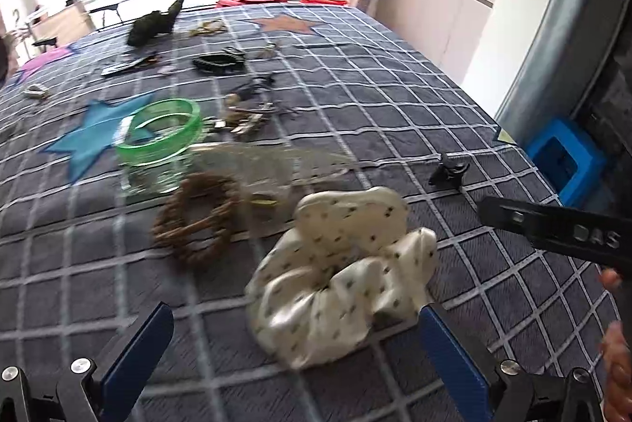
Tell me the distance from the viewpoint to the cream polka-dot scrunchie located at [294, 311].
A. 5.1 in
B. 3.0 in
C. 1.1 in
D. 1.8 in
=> A.
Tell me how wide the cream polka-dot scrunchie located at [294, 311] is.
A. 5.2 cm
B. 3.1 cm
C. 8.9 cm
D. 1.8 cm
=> C.
